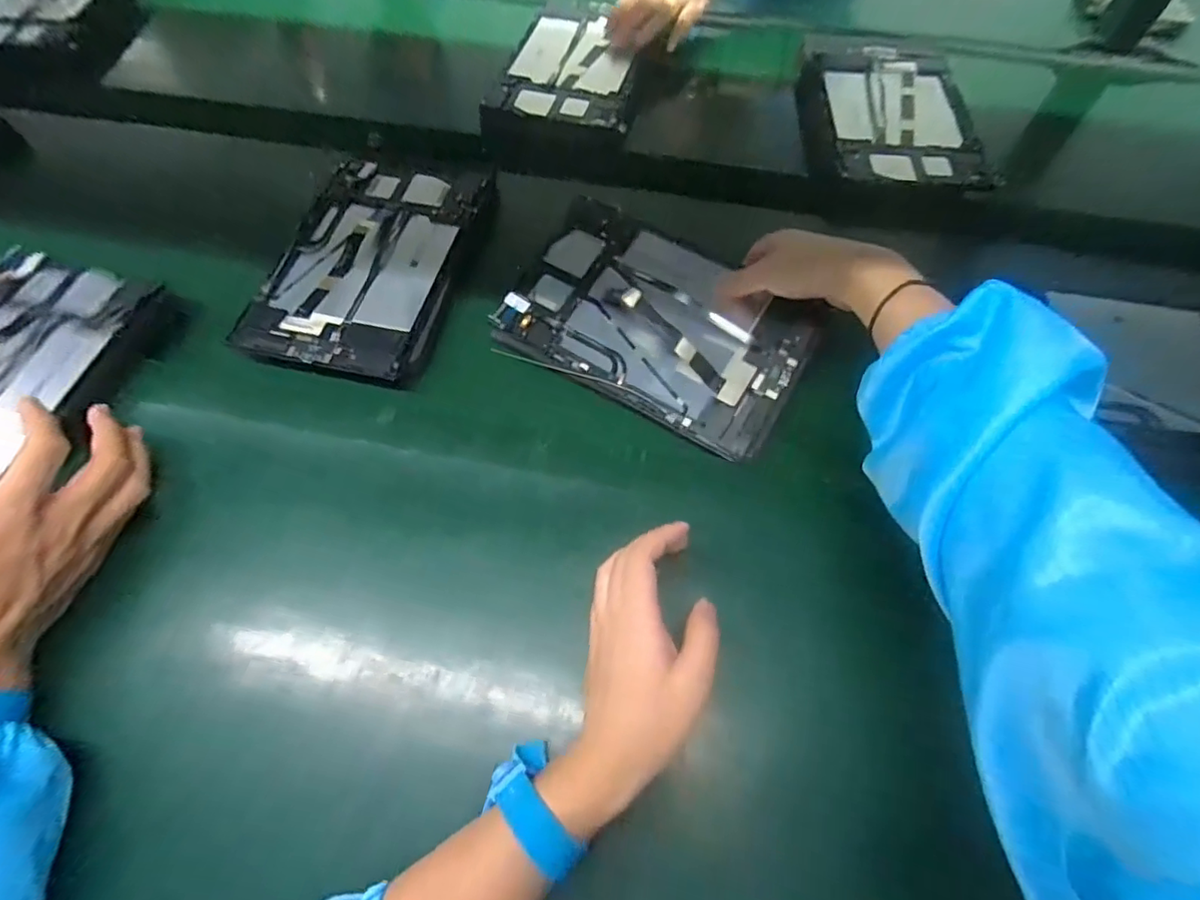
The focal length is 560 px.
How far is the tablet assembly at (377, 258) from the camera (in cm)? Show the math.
Endpoints: (230, 343), (494, 172)
True size ≈ 28.1 cm
Size in the image = √((494 - 230)² + (343 - 172)²) = 315 px
Depth = focal length · true size / size in the image = 560 · 28.1 / 315 = 50.0 cm
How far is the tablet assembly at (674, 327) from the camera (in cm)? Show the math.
Endpoints: (526, 270), (789, 396)
True size ≈ 23.9 cm
Size in the image = √((789 - 526)² + (396 - 270)²) = 292 px
Depth = focal length · true size / size in the image = 560 · 23.9 / 292 = 45.8 cm
